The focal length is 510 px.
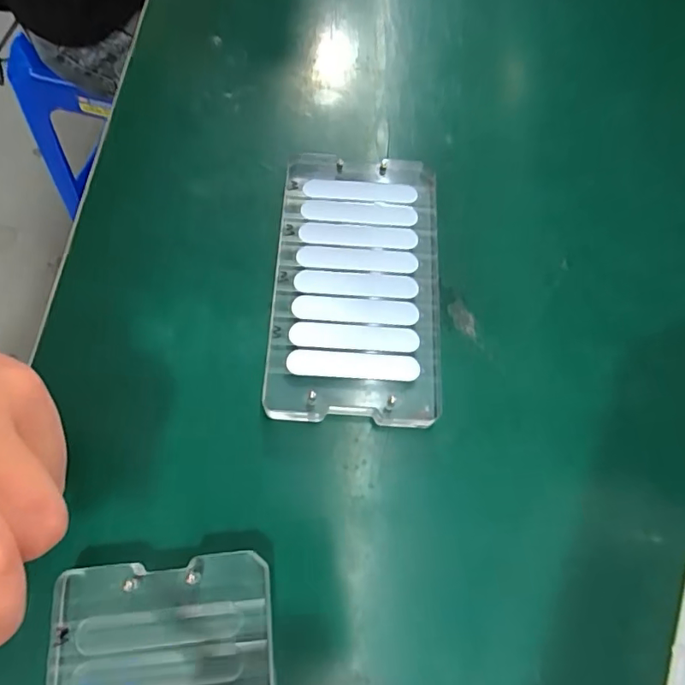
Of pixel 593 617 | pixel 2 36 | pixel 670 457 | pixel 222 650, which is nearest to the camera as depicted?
pixel 222 650

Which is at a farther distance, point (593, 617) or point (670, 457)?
point (670, 457)

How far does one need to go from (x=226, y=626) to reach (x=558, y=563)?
0.120 meters

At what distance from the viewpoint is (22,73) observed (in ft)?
2.259

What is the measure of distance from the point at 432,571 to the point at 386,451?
0.148 feet

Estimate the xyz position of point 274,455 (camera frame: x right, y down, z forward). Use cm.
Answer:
(-2.6, 4.3, 19.3)

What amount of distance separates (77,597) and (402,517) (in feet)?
0.377

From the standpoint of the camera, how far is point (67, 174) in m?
0.829

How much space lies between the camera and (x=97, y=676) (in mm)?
152

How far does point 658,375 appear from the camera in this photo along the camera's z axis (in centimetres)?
21.4

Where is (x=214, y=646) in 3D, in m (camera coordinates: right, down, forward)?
(-0.040, 0.095, 0.157)

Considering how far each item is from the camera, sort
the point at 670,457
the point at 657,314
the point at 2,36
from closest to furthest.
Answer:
the point at 670,457 < the point at 657,314 < the point at 2,36

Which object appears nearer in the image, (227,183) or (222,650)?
(222,650)

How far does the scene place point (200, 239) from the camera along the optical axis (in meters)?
0.234

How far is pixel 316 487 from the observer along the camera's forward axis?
18.9 cm

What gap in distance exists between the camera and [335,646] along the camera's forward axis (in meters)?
0.168

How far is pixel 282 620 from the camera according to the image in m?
0.170

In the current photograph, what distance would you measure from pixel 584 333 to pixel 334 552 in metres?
0.140

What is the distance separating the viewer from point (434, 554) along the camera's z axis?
18.4 cm

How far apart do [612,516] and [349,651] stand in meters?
0.111

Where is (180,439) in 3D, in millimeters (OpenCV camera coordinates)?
(-62, 37, 193)

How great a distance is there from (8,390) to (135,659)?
91 mm

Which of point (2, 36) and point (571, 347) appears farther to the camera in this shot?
point (2, 36)
